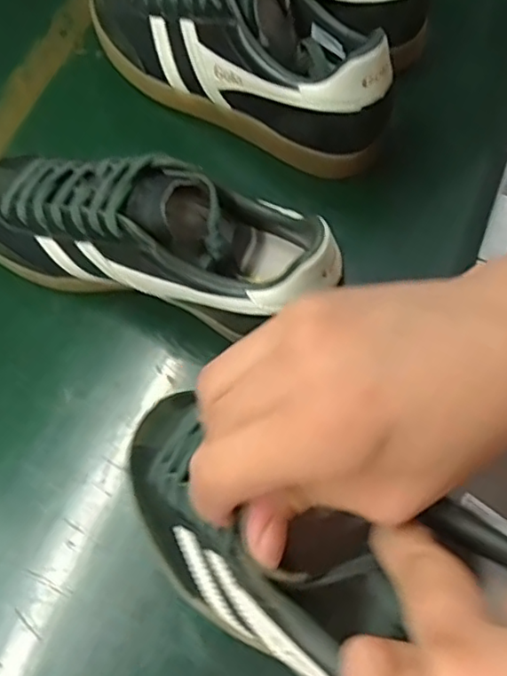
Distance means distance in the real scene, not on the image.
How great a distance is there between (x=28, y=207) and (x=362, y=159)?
228 millimetres

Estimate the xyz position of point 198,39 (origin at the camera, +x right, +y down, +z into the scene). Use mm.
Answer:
(-39, -212, 427)

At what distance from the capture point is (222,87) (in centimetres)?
43.6

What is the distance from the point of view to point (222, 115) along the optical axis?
1.508 ft

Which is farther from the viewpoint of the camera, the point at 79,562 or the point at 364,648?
the point at 79,562

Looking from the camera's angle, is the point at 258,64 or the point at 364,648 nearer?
the point at 364,648

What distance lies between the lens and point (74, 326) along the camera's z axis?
416 mm

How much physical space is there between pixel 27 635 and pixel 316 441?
0.275 meters

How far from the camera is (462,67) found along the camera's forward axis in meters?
0.513

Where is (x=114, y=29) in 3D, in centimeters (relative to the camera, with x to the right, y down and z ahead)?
(-11.1, -24.7, 48.1)

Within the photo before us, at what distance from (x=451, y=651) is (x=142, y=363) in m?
0.301

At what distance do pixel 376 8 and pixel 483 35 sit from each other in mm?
137

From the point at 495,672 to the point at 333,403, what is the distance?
0.070 meters

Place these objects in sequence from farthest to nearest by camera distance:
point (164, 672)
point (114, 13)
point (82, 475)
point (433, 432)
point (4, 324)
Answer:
point (114, 13) → point (4, 324) → point (82, 475) → point (164, 672) → point (433, 432)

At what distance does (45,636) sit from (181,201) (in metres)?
0.262

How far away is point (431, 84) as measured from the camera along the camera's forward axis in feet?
1.669

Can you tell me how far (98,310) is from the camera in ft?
1.375

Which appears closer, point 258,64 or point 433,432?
point 433,432

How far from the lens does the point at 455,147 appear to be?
532 mm

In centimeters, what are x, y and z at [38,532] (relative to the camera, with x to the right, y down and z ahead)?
(-13.0, 11.8, 37.1)

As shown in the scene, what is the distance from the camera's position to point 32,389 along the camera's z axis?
0.403 m

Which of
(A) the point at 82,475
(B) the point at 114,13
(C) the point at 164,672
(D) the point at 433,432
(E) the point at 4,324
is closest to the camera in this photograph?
(D) the point at 433,432

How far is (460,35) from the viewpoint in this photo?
0.510 meters
